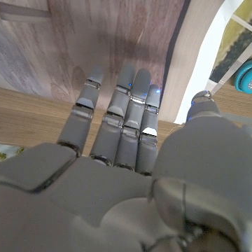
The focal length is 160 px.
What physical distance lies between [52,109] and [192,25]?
31.2cm

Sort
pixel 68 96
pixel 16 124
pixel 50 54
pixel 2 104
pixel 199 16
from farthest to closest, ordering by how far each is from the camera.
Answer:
1. pixel 16 124
2. pixel 2 104
3. pixel 68 96
4. pixel 50 54
5. pixel 199 16

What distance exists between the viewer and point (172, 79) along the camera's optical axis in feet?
0.803

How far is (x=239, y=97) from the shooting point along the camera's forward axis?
29.8cm

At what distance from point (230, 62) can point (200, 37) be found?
0.070 meters

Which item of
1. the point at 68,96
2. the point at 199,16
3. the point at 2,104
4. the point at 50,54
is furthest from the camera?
the point at 2,104

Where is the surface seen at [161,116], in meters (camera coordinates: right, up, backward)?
(0.070, 0.018, -0.297)

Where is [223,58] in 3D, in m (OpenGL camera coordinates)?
(0.147, 0.094, -0.226)

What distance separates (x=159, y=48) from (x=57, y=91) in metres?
0.169

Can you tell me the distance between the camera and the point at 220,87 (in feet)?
0.893

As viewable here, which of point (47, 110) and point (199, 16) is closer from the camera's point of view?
point (199, 16)

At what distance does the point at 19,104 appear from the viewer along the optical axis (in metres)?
0.361

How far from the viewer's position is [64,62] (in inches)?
8.93

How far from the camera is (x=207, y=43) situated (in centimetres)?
20.4

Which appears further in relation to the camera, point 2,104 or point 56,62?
point 2,104

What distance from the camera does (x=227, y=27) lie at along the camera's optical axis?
19.7 cm

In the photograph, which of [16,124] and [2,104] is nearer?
[2,104]

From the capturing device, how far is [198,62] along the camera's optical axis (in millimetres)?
222

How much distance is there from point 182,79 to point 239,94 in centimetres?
14.4

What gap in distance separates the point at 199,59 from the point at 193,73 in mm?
21

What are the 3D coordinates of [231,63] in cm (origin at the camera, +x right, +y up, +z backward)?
(16.2, 8.9, -22.9)

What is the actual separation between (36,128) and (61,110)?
4.38 inches

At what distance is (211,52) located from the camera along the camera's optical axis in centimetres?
21.3
